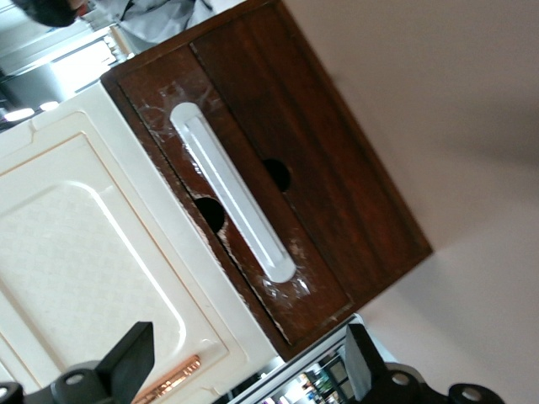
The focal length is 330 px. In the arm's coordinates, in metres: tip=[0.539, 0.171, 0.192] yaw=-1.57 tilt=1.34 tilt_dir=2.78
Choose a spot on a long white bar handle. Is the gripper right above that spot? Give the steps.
Long white bar handle: at (197, 135)
Where the gripper would land: (530, 112)
Gap right in the picture ~ -0.156 m
Gap up in the picture ~ -0.101 m
Picture right, in the arm's axes = (cos(yaw), sin(yaw)) = (cos(-1.57), sin(-1.57)) = (0.001, -1.000)
Picture up, in the arm's axes = (-sin(yaw), cos(yaw)) = (1.000, 0.001)
Move = gap right * picture right + gap up * picture up = -0.156 * (0.001, -1.000) + (-0.101) * (1.000, 0.001) = (-0.101, 0.156) m
Goal = tip + move = (0.539, 0.171) + (-0.101, 0.156) = (0.438, 0.327) m
Distance to move = sqrt((-0.101)**2 + 0.156**2) = 0.186 m
Lined up (within 0.02 m)? 0.186 >= 0.02, so no
